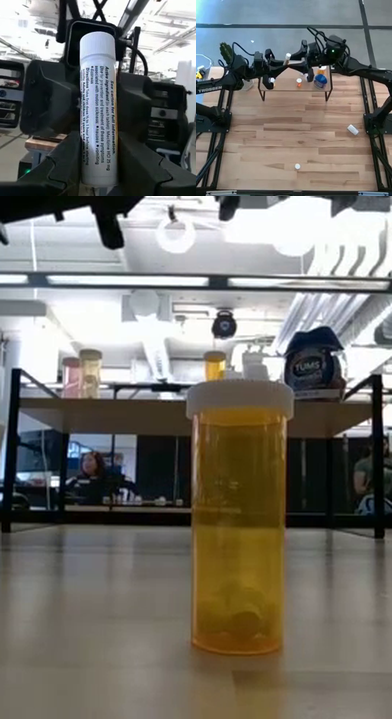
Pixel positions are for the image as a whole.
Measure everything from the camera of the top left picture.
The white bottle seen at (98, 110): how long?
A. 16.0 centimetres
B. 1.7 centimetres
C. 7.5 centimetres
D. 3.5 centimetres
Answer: C
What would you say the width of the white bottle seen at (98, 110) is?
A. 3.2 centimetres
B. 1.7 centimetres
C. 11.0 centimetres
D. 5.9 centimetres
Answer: B
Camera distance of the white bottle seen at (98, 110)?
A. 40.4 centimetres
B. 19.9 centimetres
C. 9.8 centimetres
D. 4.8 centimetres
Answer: C
